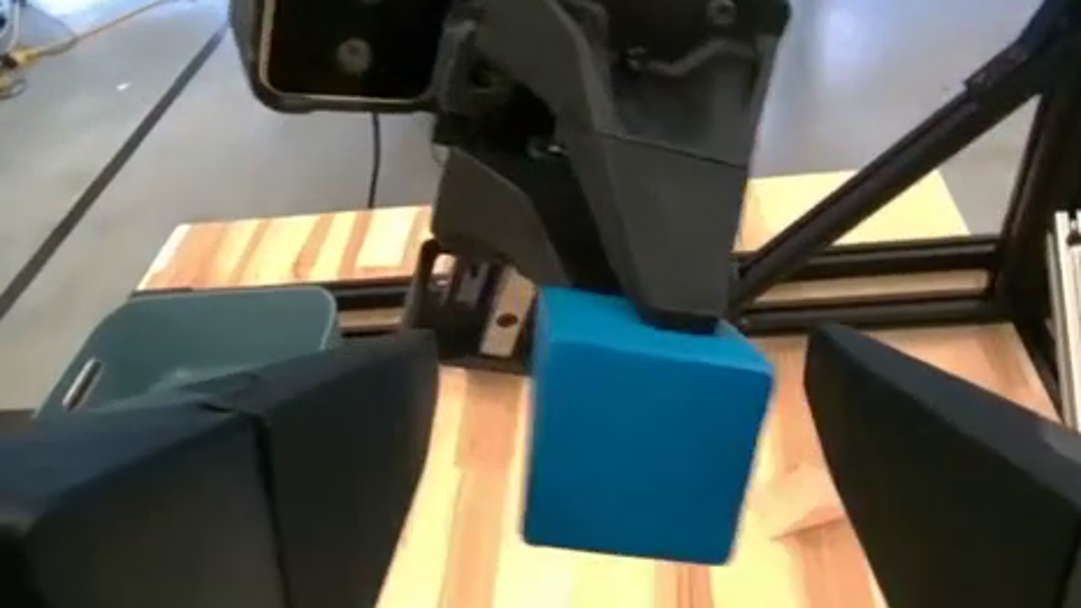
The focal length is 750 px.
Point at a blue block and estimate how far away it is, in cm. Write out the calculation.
Position in the image: (648, 395)
Endpoints: (532, 414), (755, 441)
Size in pixels = sqrt((755 - 532)^2 + (441 - 414)^2) = 225 px
Real size ≈ 3.0 cm
Depth = focal length * real size / size in pixels = 750 * 3.0 / 225 = 10.0 cm
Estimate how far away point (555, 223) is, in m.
0.151
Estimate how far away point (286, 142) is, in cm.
251.6
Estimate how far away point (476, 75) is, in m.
0.168
